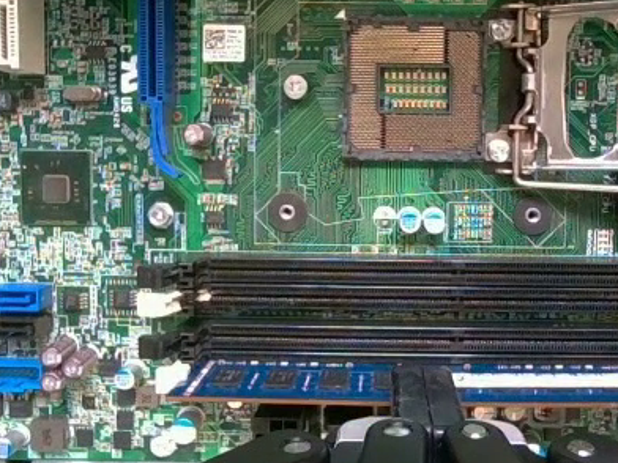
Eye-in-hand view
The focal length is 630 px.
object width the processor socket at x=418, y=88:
40 mm
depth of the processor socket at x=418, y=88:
187 mm
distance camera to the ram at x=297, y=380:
173 mm
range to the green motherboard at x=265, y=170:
190 mm
